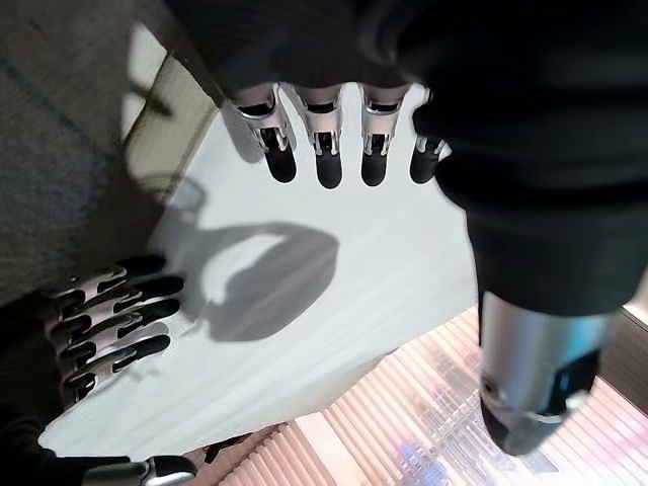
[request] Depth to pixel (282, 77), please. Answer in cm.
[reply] approximately 8.2 cm
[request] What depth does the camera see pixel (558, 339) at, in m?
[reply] approximately 0.069 m
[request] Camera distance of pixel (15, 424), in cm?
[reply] approximately 15.3 cm
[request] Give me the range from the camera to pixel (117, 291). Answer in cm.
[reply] approximately 21.7 cm
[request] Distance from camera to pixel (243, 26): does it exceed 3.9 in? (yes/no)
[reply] no
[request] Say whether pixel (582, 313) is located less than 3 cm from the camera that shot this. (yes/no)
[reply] no
